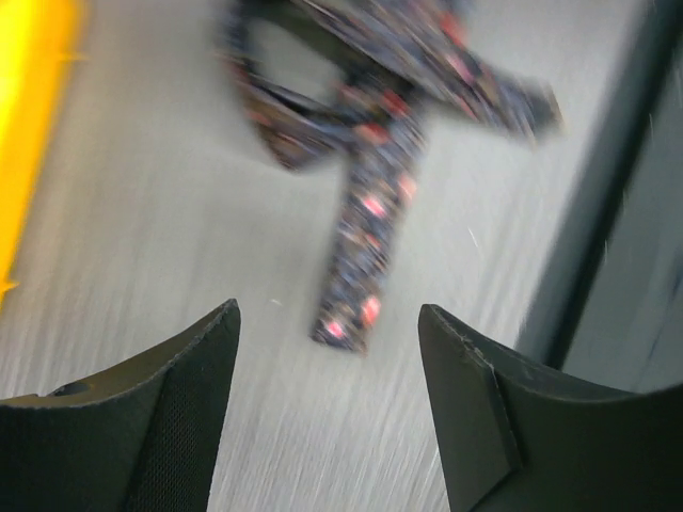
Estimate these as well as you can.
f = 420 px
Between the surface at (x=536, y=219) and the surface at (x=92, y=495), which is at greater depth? the surface at (x=536, y=219)
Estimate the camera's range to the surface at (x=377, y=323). about 29.2 cm
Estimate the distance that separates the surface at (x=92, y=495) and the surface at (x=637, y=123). about 35.7 cm
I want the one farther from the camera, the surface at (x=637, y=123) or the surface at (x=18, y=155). the surface at (x=637, y=123)
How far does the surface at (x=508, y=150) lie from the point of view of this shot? about 28.5 cm
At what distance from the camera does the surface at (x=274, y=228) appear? about 28.1 cm
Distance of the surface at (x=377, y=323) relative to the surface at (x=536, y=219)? about 13.3 cm
